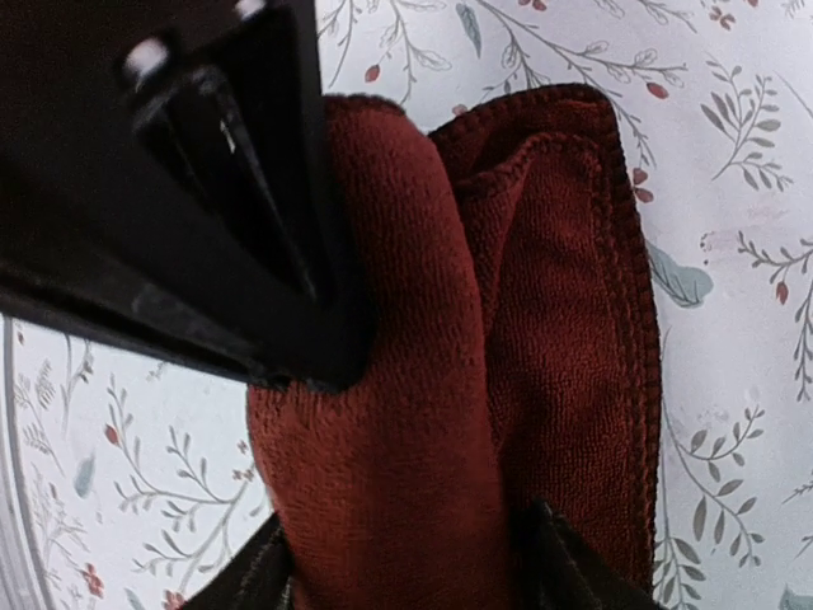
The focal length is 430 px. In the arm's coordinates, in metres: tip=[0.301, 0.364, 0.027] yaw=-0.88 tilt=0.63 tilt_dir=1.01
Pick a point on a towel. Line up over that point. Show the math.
Towel: pixel (506, 394)
Spot straight below the gripper: (414, 523)
Error right in the picture: about 0.021 m
Error up in the picture: about 0.030 m
Picture right, in the arm's axes = (cos(yaw), sin(yaw)) = (cos(-0.88), sin(-0.88)) = (0.637, -0.771)
Picture up, in the arm's axes = (-sin(yaw), cos(yaw)) = (0.771, 0.637)
Move = error right * picture right + error up * picture up = 0.021 * (0.637, -0.771) + 0.030 * (0.771, 0.637) = (0.037, 0.003) m
Target = tip + move = (0.301, 0.364) + (0.037, 0.003) = (0.338, 0.367) m
Length of the move = sqrt(0.037^2 + 0.003^2) = 0.037 m
Lined up already (within 0.02 m)? 0.037 >= 0.02, so no
